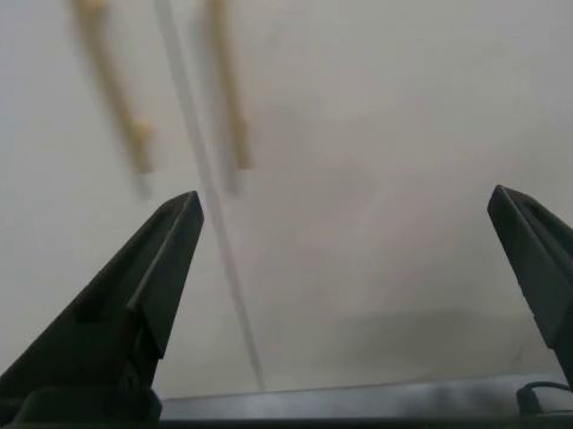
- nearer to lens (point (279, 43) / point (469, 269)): point (279, 43)
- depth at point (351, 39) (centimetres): 26.7
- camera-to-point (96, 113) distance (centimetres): 30.2
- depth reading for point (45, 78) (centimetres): 28.4
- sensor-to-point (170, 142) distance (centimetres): 32.1
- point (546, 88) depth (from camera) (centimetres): 29.0
